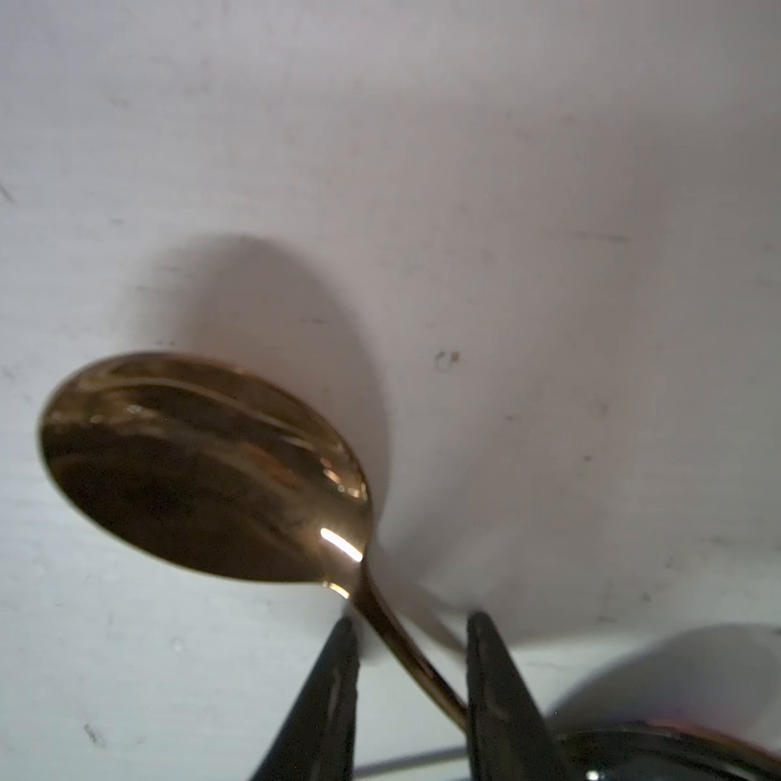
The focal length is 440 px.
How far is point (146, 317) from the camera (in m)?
0.068
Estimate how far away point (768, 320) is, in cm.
6.9
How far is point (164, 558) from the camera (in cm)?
7.3
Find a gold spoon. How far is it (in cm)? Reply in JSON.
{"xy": [204, 465], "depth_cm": 6.8}
